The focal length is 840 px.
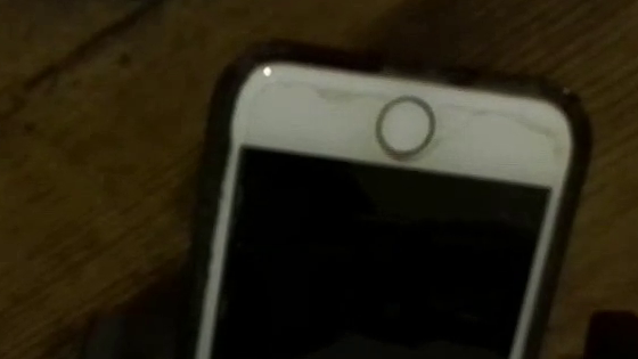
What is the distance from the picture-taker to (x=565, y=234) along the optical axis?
0.553 ft

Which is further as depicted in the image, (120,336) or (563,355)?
(563,355)

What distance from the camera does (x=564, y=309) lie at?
0.592ft

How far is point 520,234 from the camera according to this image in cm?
16.6

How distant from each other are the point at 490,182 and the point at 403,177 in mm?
16

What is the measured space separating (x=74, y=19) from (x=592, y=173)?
0.106 m

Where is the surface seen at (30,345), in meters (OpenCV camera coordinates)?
(-0.059, 0.034, 0.164)

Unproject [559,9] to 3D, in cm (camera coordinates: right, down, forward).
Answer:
(4.4, -3.1, 17.0)

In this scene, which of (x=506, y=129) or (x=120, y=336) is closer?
(x=120, y=336)

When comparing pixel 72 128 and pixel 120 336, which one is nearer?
pixel 120 336

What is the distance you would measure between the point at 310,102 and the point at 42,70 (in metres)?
0.051

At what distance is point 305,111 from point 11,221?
0.061 m

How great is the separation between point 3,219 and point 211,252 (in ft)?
0.138

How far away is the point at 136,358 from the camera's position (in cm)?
16.2

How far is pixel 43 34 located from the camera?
6.10 inches

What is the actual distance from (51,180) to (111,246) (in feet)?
0.057

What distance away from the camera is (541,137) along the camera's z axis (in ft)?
0.538

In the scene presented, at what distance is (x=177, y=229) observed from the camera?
16.5 cm

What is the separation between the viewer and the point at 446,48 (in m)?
0.168

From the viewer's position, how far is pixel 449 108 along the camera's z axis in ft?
0.527

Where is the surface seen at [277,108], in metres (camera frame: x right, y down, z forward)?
(-0.008, -0.013, 0.156)
